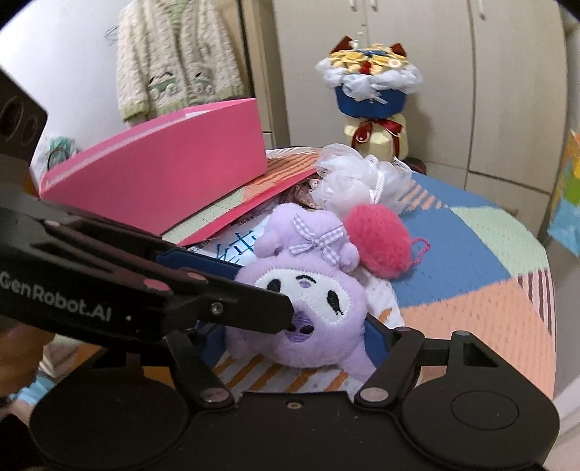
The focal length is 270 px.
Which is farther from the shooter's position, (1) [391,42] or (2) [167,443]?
(1) [391,42]

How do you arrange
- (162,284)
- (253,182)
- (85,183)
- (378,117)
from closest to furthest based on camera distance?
(162,284)
(85,183)
(253,182)
(378,117)

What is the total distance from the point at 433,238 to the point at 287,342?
18.8cm

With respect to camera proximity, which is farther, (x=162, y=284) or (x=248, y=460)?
(x=162, y=284)

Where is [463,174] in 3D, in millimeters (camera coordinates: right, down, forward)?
(586, -281, 769)

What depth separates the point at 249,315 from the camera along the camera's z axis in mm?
106

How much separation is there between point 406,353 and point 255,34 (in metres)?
1.323

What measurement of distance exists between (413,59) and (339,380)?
91.9 cm

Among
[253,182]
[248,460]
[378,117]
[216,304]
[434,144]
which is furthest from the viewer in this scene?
[434,144]

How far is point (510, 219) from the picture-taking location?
0.870ft

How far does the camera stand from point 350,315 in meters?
0.122

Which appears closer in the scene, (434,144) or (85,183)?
(85,183)

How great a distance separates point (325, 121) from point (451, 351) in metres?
1.013

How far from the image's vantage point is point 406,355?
0.257ft

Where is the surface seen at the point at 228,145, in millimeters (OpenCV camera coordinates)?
(-81, -137, 311)

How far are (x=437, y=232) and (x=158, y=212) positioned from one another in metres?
0.294

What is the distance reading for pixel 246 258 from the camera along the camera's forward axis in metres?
0.203

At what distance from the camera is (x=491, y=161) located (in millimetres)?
682

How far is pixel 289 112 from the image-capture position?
97.7cm

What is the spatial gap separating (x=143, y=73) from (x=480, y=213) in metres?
1.144

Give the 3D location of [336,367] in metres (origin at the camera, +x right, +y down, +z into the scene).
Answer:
(0.025, 0.066, 0.148)

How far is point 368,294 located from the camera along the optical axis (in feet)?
0.616

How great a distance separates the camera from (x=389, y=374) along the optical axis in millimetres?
67
